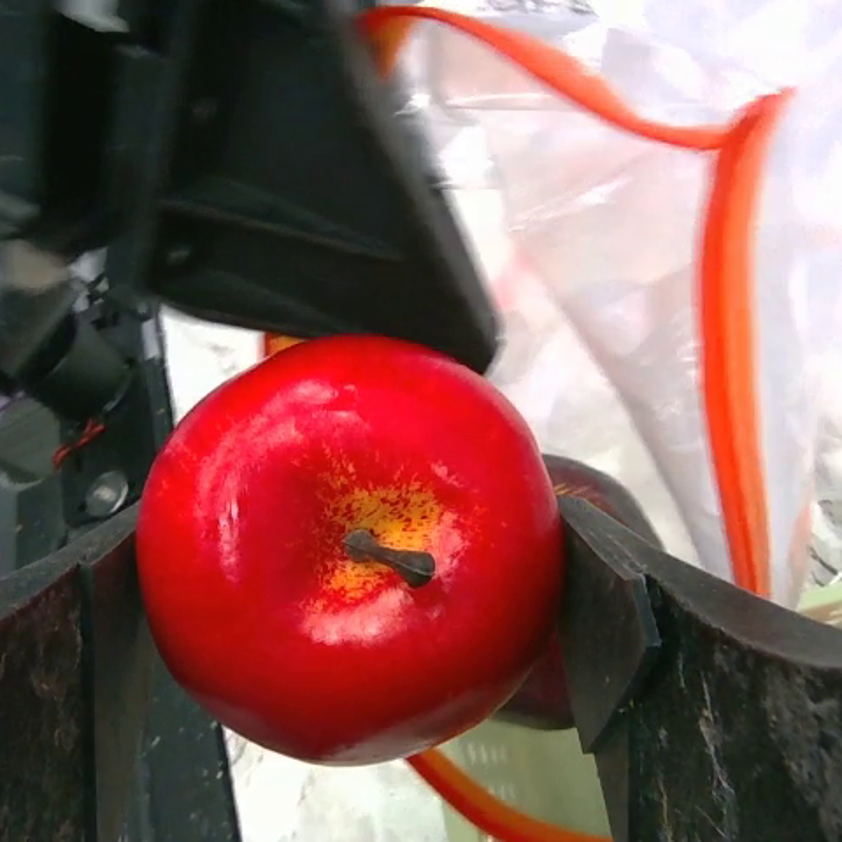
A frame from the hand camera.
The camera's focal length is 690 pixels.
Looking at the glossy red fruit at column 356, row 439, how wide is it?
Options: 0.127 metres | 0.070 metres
0.070 metres
